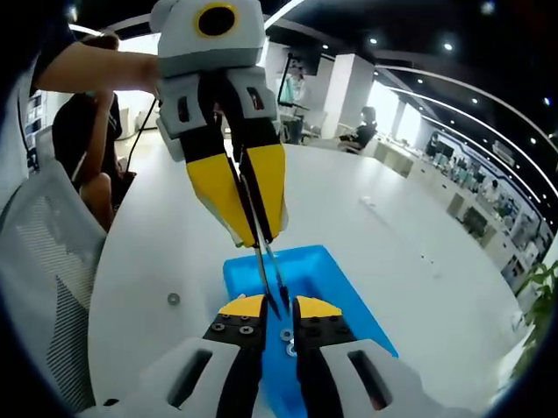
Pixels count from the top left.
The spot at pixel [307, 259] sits 22 centimeters from the camera.
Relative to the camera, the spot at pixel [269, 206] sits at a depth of 9 centimeters.
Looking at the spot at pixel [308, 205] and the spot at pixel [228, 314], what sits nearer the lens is the spot at pixel [228, 314].
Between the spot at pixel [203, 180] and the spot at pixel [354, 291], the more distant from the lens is the spot at pixel [354, 291].
